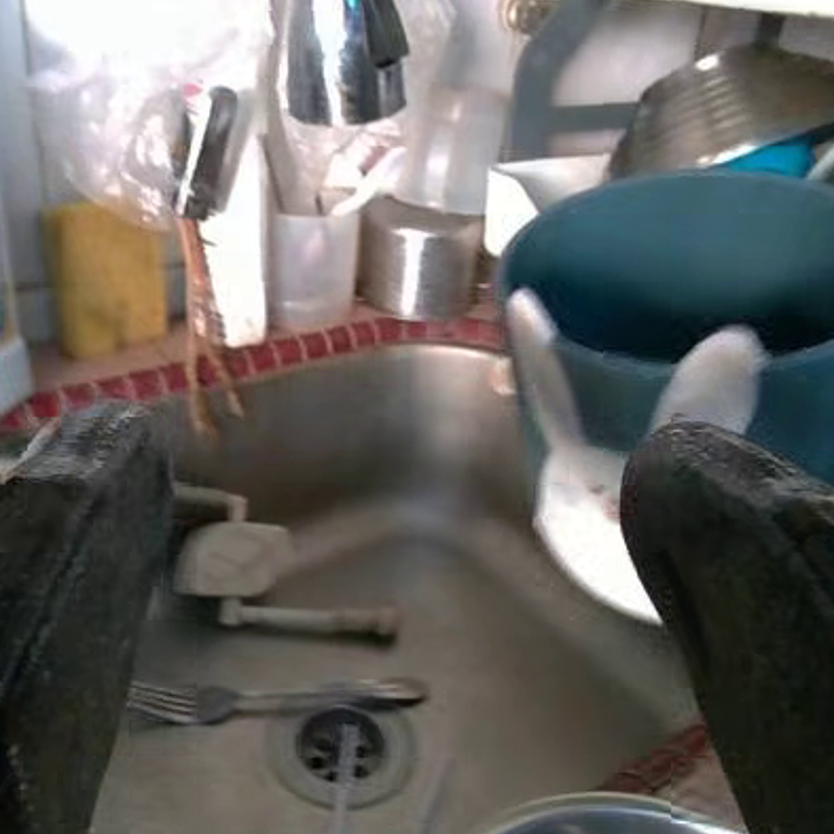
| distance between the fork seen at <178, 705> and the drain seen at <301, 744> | 7.4 cm |
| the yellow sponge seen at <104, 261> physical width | 6.5 cm |
